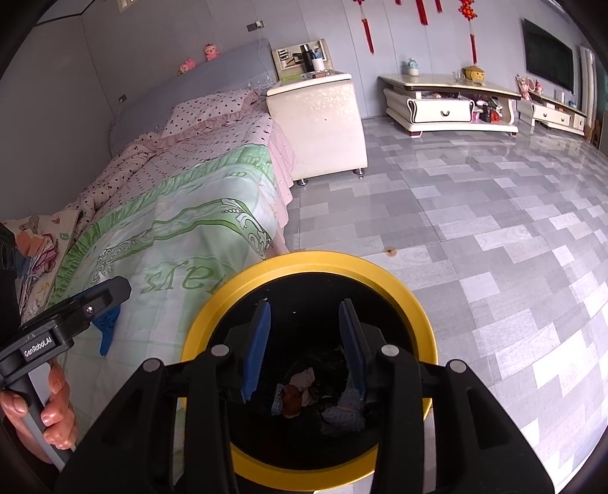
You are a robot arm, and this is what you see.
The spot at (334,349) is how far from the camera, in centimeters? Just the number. 40.8
